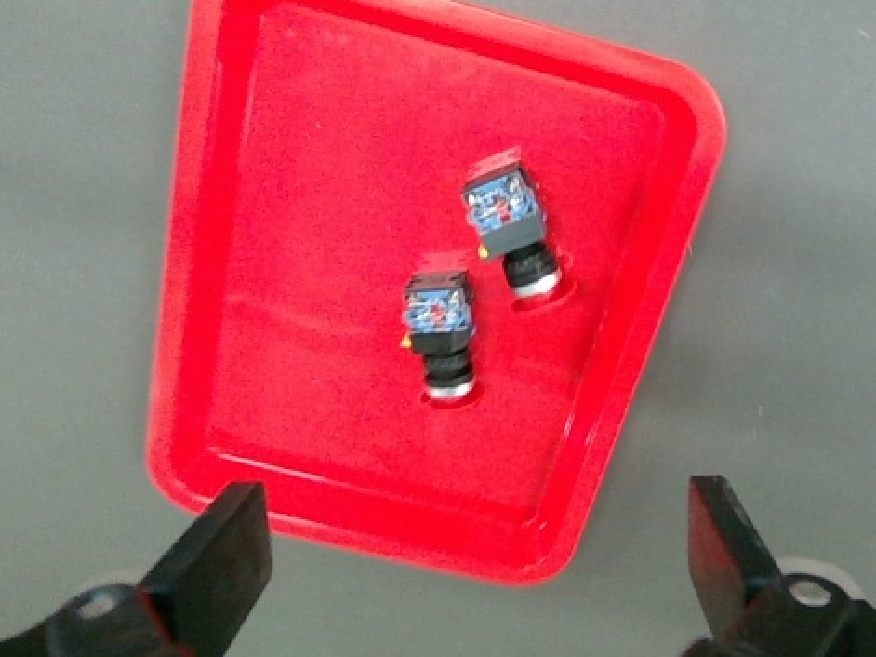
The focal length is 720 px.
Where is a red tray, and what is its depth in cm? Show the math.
Position in the image: (345, 97)
Edges: (172, 211), (650, 346)
Apparent size = sqrt((650 - 172)**2 + (346 - 211)**2) = 497 px
Real size ~ 26.0 cm
Depth = focal length * real size / apparent size = 720 * 26.0 / 497 = 37.7 cm
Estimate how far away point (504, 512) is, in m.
0.460
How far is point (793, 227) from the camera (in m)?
0.392
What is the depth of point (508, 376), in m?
0.426
